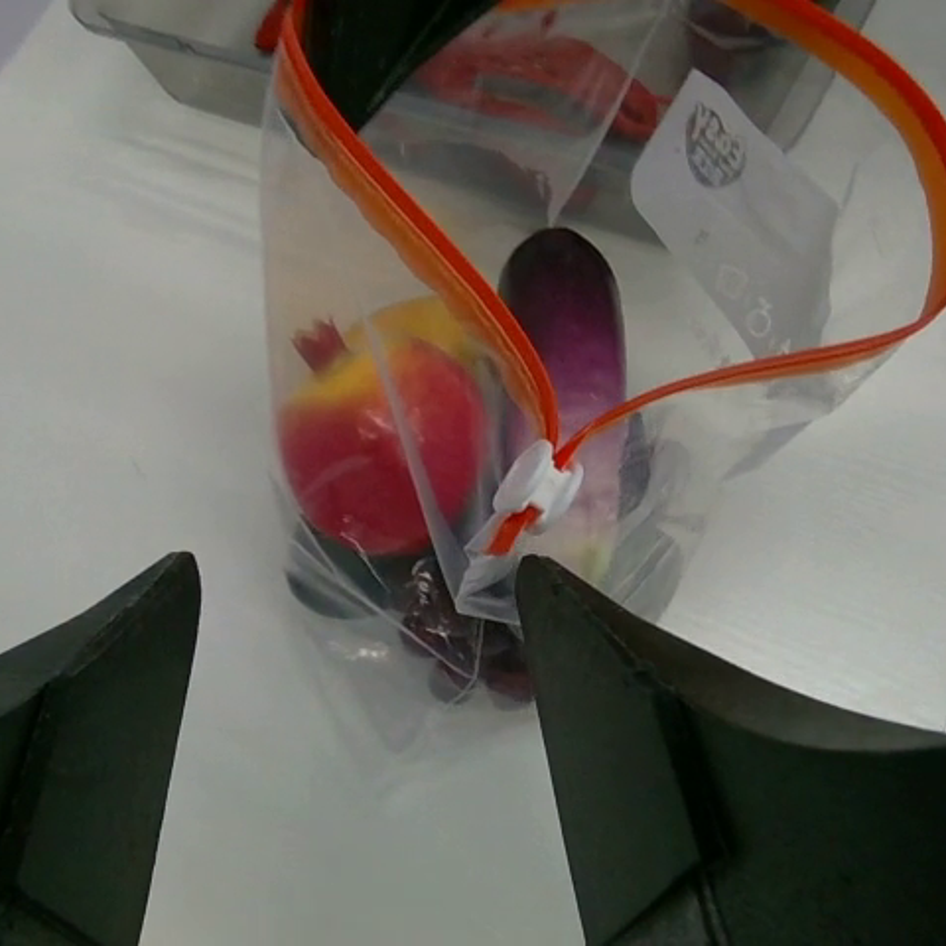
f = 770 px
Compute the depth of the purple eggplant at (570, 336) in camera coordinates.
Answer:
10.5 inches.
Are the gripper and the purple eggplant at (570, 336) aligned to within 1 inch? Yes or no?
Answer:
No.
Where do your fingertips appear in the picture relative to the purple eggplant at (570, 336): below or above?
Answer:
Below.
